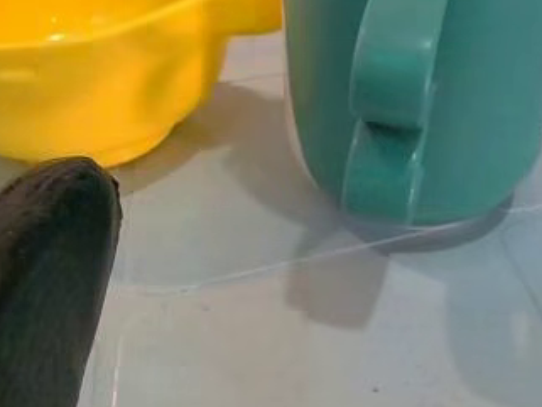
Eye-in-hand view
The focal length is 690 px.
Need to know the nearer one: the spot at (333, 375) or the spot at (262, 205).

In this photo, of the spot at (333, 375) and the spot at (262, 205), the one closer to the camera is the spot at (333, 375).

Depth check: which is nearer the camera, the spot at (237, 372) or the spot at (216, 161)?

Of the spot at (216, 161) and the spot at (237, 372), the one nearer the lens is the spot at (237, 372).

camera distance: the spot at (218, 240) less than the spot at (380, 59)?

no

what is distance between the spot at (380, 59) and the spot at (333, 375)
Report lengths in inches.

The vector from the spot at (380, 59) to the spot at (333, 375) has a length of 2.8 in.

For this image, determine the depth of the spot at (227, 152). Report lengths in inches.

By my estimate, the spot at (227, 152) is 9.0 in from the camera.

